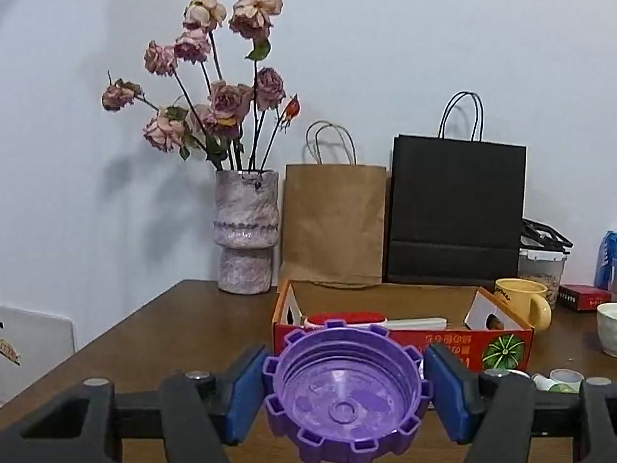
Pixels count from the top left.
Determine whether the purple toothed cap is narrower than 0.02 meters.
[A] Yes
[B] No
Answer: [B]
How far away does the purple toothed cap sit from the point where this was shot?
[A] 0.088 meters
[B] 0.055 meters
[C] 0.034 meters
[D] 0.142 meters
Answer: [D]
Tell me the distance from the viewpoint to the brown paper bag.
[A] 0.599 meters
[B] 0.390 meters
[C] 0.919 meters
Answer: [C]
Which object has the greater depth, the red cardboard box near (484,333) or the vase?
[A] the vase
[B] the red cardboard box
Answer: [A]
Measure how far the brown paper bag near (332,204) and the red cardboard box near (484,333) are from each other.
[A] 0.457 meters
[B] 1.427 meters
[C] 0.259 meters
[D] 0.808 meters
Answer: [A]
